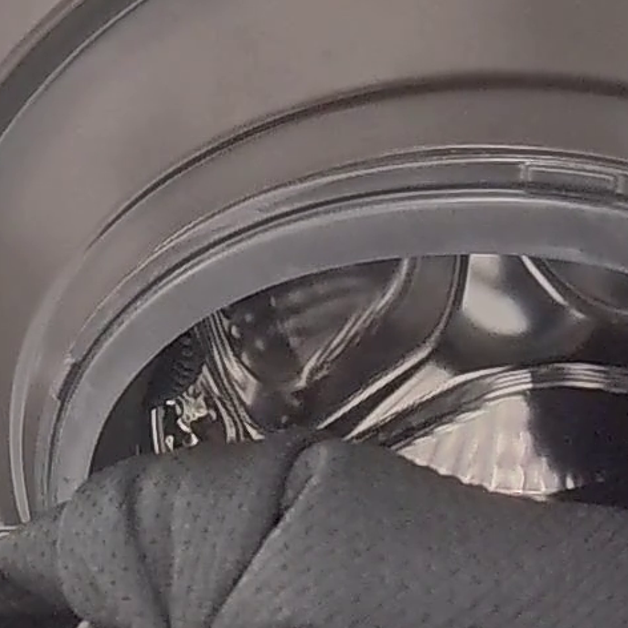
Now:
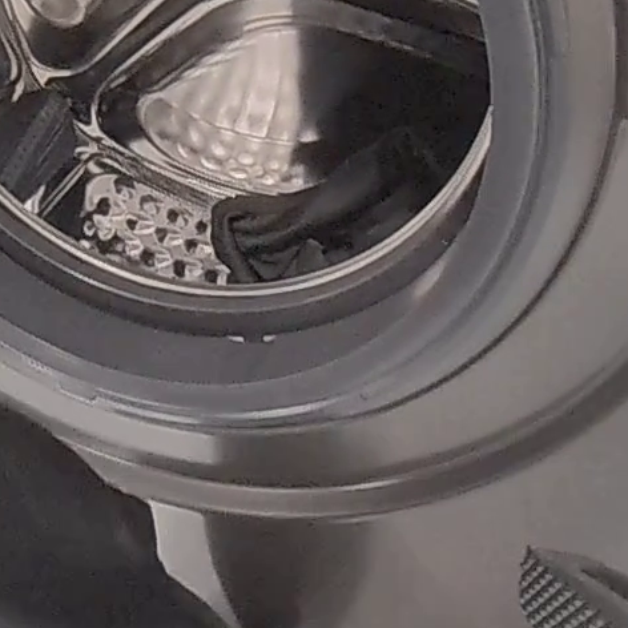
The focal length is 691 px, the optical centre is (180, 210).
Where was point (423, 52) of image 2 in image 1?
out of view
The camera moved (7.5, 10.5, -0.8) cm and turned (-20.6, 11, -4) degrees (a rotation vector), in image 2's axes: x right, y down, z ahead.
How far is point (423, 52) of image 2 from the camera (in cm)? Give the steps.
Same point in image 1: out of view, so can't triangulate
Estimated depth ≈ 48.2 cm
